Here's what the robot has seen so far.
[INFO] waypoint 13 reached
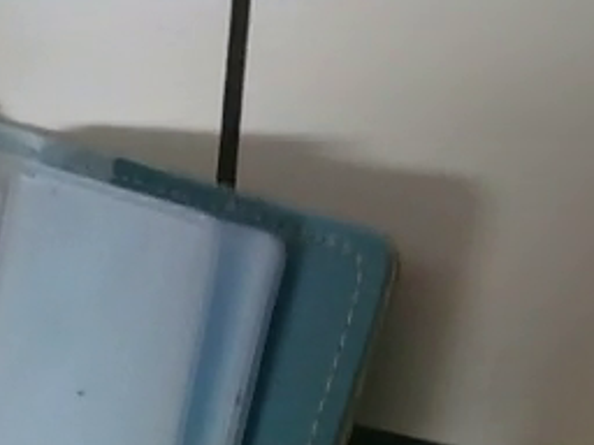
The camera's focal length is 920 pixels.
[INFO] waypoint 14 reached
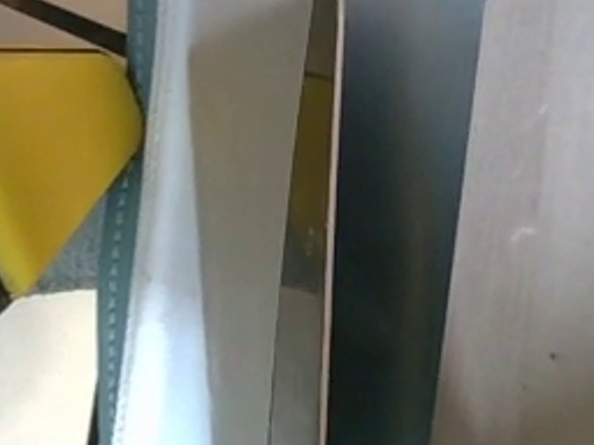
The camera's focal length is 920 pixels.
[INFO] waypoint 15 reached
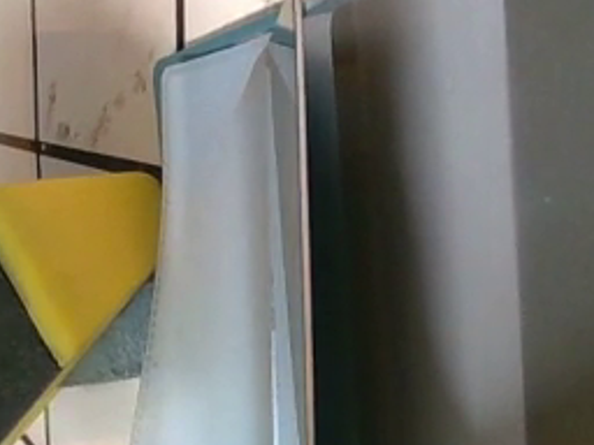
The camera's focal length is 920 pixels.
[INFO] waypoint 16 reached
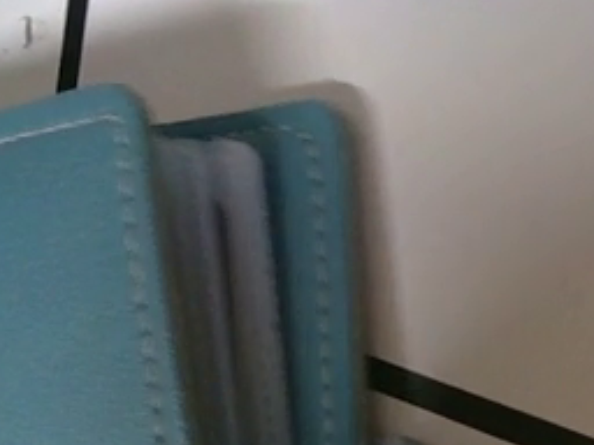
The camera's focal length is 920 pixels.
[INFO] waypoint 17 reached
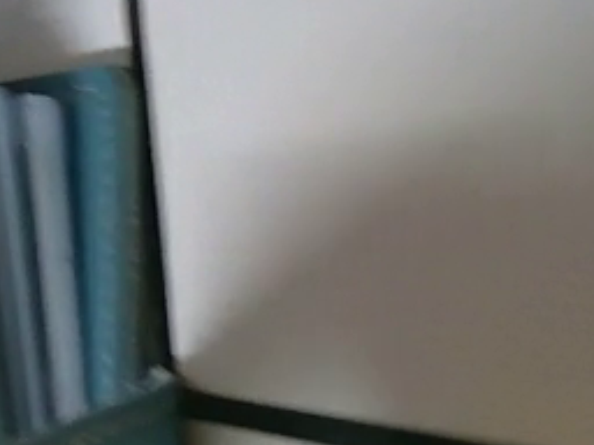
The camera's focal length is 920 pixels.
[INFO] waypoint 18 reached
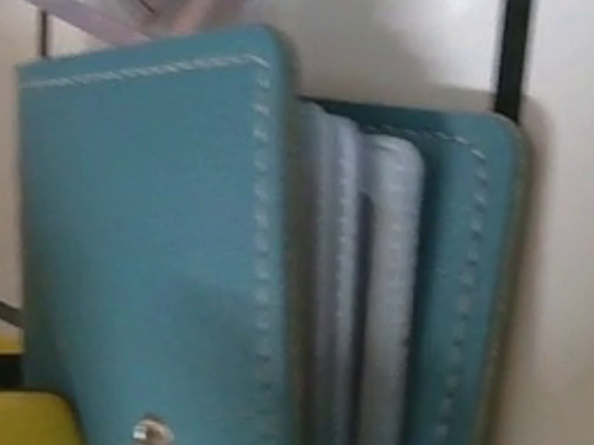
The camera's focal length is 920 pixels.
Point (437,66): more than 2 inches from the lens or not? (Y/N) Y
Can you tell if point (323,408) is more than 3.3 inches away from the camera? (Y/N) Y
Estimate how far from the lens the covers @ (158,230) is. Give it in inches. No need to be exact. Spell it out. Five inches
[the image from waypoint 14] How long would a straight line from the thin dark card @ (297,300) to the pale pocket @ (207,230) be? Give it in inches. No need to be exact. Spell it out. One inch
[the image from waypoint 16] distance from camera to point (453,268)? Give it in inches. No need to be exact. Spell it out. Four inches
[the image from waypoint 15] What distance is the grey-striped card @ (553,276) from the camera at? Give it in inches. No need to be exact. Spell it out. Three inches
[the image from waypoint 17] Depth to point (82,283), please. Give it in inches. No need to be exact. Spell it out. Five inches
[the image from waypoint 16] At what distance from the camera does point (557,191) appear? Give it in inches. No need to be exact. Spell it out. Four inches
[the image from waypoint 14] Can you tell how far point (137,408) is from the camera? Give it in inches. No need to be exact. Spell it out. Six inches
